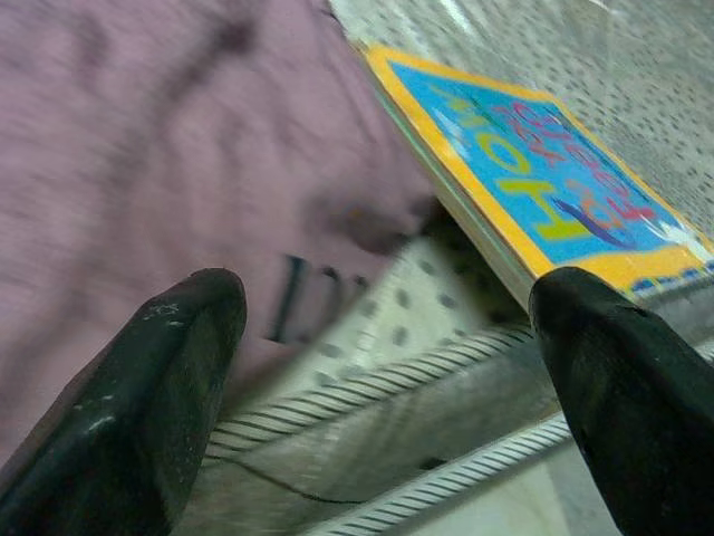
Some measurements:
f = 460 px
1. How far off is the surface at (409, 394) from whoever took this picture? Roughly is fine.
Roughly 14 centimeters from the viewpoint.
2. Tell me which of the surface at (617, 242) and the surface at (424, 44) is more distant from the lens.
The surface at (424, 44), I'd say.
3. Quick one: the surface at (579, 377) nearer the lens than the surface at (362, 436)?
Yes.
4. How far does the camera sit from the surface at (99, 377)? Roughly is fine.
Its depth is about 6 centimeters.
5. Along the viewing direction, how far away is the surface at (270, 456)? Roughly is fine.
Around 12 centimeters.
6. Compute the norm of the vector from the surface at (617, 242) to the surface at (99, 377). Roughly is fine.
Roughly 21 centimeters in a straight line.
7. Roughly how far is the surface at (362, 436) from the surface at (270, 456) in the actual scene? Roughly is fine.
They're about 3 centimeters apart.
